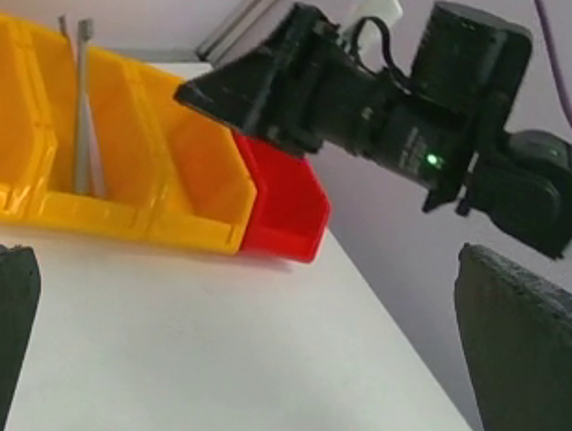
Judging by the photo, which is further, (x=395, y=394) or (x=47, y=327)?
(x=395, y=394)

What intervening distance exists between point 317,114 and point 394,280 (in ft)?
1.687

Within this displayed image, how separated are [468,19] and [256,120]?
0.155 meters

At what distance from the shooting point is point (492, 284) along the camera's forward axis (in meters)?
0.130

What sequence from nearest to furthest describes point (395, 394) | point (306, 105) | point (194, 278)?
point (306, 105) → point (194, 278) → point (395, 394)

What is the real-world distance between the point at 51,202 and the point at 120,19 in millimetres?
336

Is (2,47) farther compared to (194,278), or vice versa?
(194,278)

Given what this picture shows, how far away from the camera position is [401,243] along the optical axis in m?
0.972

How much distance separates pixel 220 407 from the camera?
631 millimetres

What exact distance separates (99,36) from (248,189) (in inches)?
10.72

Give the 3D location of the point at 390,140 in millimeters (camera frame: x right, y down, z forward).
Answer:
(66, -48, 473)

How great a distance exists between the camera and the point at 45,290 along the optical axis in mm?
563

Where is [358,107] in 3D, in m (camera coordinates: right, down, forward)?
(0.047, -0.071, 0.480)

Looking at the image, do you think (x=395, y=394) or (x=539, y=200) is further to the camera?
(x=395, y=394)

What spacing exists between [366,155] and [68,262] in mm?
267

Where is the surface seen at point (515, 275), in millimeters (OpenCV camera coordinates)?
(38, 10, 123)

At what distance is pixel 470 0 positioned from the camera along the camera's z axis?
876 mm

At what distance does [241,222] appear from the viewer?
729 millimetres

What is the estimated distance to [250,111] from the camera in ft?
1.661

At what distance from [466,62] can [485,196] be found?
82 mm

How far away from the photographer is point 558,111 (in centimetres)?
85.1

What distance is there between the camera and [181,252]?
715 mm

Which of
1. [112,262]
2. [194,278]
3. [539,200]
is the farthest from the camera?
[194,278]
